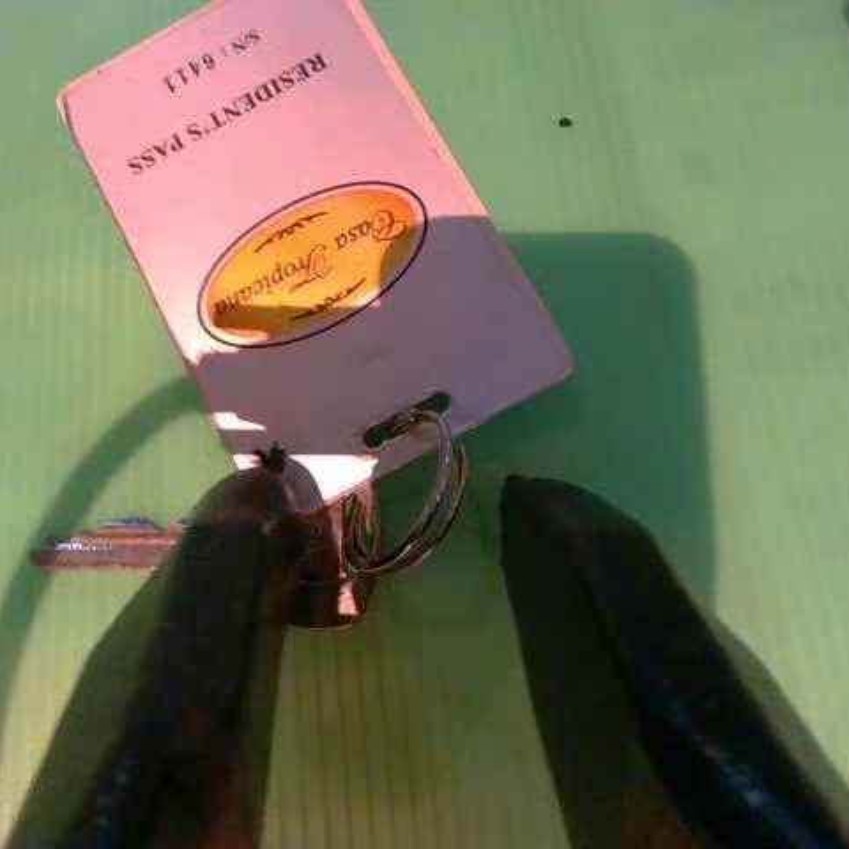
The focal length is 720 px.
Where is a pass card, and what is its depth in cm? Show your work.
Pixel: (312, 246)
Edges: (161, 312), (449, 157)
Apparent size = sqrt((449 - 161)^2 + (312 - 157)^2) = 327 px
True size ≈ 5.1 cm
Depth = focal length * true size / apparent size = 720 * 5.1 / 327 = 11.2 cm
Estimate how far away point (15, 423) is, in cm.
11.9
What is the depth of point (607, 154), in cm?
11.5
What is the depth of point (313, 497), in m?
0.104
